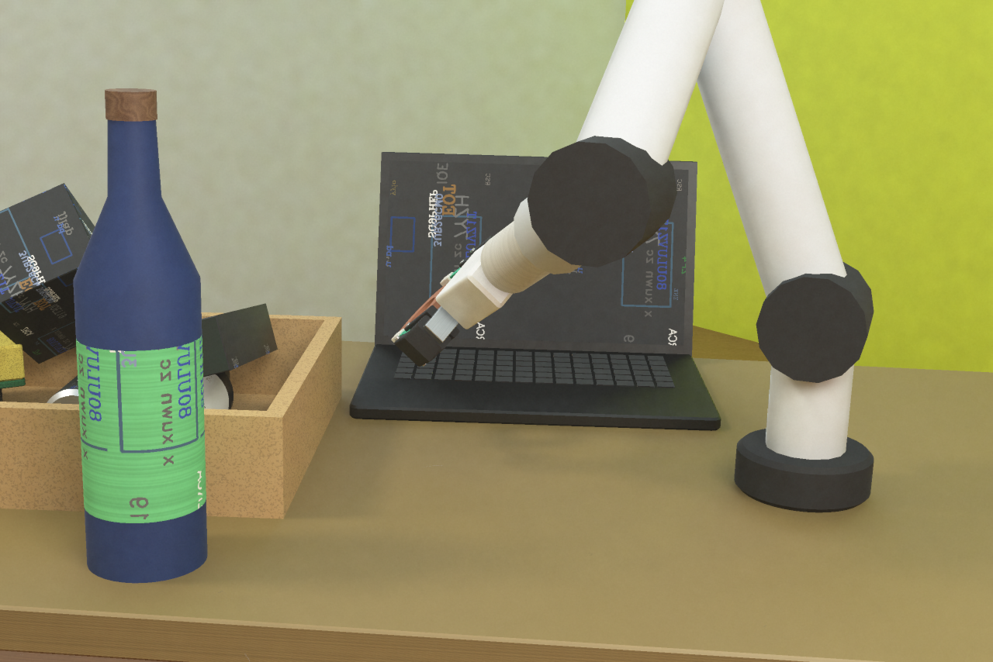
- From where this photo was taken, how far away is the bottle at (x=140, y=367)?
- 80.0 cm
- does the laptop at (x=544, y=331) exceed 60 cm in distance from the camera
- Yep
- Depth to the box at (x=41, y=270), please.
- 103.3 cm
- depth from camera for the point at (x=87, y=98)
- 352.6 cm
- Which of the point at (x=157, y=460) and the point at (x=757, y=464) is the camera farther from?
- The point at (x=757, y=464)
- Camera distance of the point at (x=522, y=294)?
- 137.0 cm
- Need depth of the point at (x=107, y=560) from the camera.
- 83.3 cm
